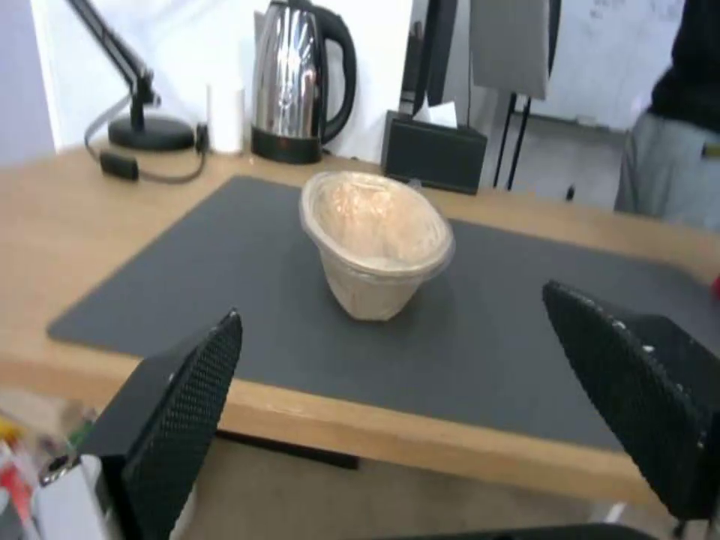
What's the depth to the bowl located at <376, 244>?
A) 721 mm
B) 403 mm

B) 403 mm

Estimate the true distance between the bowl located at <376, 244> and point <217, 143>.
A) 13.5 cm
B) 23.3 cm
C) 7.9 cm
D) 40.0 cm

D) 40.0 cm

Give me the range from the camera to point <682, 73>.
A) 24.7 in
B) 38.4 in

B) 38.4 in

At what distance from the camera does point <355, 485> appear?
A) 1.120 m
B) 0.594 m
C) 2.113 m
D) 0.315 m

A) 1.120 m

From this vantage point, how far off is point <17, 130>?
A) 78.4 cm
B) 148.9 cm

A) 78.4 cm

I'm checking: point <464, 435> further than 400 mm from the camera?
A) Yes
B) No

B) No

